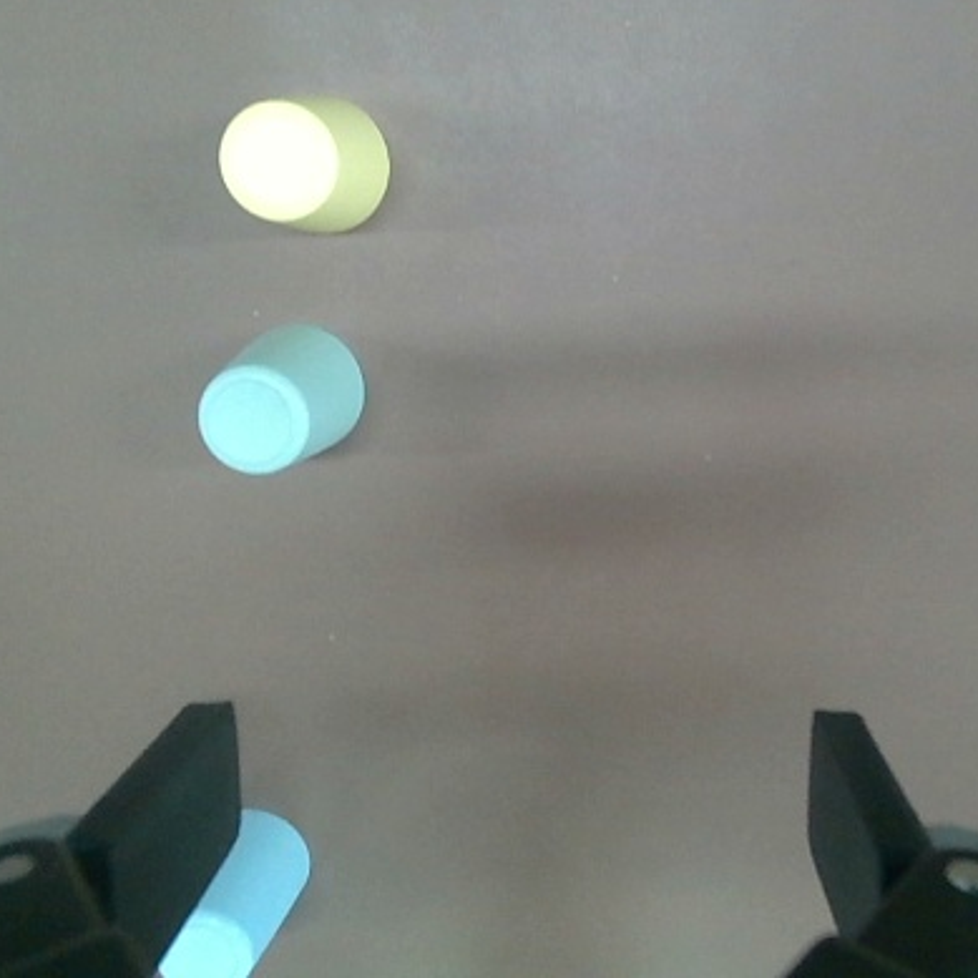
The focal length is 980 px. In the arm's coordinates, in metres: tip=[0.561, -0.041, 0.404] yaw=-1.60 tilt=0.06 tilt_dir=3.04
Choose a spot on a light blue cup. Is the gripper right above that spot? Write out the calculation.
Light blue cup: at (285, 401)
Spot straight below the gripper: (574, 361)
Error right in the picture ≈ -0.142 m
Error up in the picture ≈ -0.005 m
Picture right, in the arm's axes = (cos(yaw), sin(yaw)) = (cos(-1.60), sin(-1.60)) = (-0.029, -1.000)
Picture up, in the arm's axes = (-sin(yaw), cos(yaw)) = (1.000, -0.029)
Move = error right * picture right + error up * picture up = -0.142 * (-0.029, -1.000) + (-0.005) * (1.000, -0.029) = (-0.001, 0.142) m
New position = tip + move = (0.561, -0.041) + (-0.001, 0.142) = (0.560, 0.101) m
Distance to move = sqrt((-0.001)^2 + 0.142^2) = 0.142 m
Lined up (within 0.02 m)? 0.142 >= 0.02, so no
